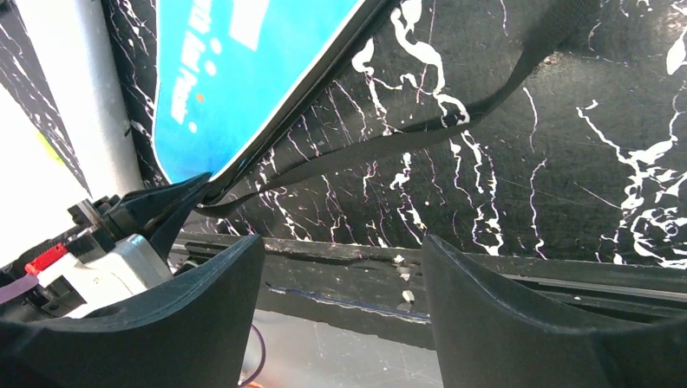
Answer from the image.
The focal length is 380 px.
What's the camera depth reading for the strap at pixel column 394, row 138?
Answer: 29.0 cm
I need the actual distance from pixel column 285, row 352 to the strap at pixel column 394, row 138, not the on-screen one.
Answer: 51.6 cm
Range to pixel column 395, row 19?
Answer: 23.7 cm
which is nearer, pixel column 634, row 311 or pixel column 285, row 352
Answer: pixel column 634, row 311
What is the depth value of pixel column 350, row 270?
Answer: 42.9 cm
